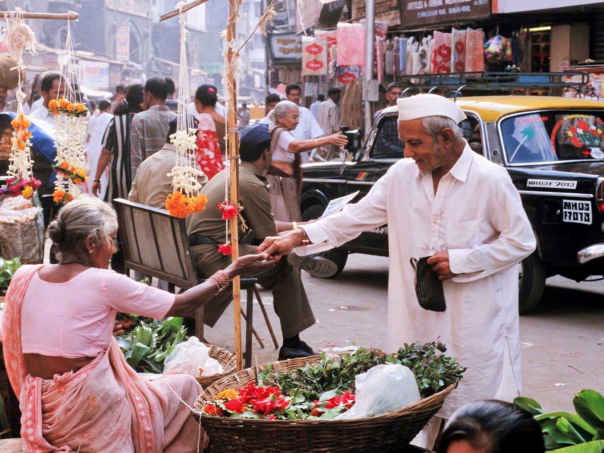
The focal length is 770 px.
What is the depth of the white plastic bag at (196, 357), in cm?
401.6
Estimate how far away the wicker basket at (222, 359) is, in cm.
422.3
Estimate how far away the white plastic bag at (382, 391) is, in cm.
286.7
